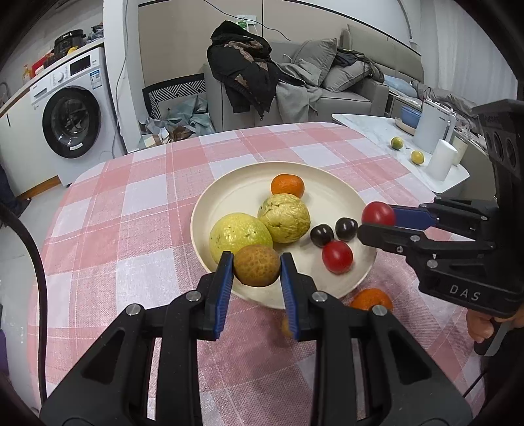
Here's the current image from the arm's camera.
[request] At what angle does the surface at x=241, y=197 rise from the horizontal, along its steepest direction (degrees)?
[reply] ~9 deg.
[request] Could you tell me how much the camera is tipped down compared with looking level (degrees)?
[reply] ~46 deg.
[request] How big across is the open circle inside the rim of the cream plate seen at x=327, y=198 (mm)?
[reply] ~184 mm.
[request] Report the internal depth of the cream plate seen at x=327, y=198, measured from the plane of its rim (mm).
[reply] ~23 mm.
